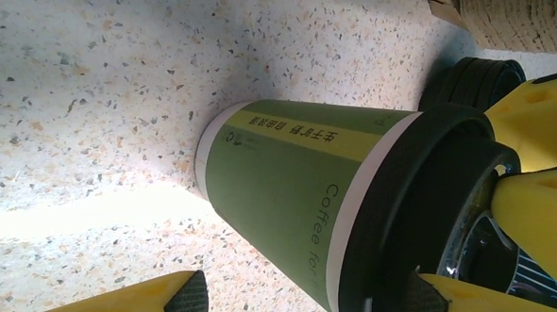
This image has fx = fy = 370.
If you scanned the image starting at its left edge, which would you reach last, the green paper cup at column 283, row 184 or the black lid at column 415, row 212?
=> the black lid
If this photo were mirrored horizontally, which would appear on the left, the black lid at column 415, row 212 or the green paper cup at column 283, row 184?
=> the black lid
